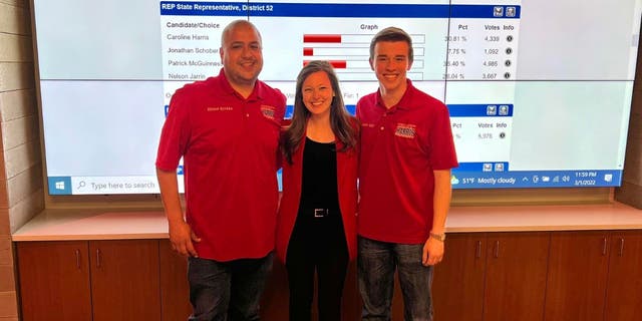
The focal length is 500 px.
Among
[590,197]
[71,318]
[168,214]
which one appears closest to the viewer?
[168,214]

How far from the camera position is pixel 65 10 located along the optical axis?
8.49 ft

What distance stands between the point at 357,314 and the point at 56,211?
5.88ft

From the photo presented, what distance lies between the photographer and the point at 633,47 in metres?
2.95

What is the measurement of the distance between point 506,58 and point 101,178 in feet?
7.82

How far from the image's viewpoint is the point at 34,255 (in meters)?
2.46

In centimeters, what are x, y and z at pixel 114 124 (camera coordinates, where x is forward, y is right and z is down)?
(271, -112, -19)

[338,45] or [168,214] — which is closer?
[168,214]

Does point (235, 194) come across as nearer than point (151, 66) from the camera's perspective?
Yes

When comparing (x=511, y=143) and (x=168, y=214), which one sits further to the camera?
(x=511, y=143)

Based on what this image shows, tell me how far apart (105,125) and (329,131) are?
1.34 metres

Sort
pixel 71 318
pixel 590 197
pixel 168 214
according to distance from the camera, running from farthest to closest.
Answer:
pixel 590 197 → pixel 71 318 → pixel 168 214

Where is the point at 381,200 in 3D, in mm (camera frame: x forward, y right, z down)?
(2145, 261, 171)

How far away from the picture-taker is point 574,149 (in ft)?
9.85

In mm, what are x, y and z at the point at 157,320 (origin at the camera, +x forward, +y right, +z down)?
(2598, -850, 834)

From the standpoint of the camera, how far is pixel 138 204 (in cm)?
291

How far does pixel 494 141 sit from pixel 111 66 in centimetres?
219

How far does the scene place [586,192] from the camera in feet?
10.5

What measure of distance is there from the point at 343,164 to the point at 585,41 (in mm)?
1822

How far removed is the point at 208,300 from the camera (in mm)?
2123

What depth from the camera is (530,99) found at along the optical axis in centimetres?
293

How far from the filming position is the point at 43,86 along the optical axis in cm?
263

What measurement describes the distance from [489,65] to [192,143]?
177 centimetres
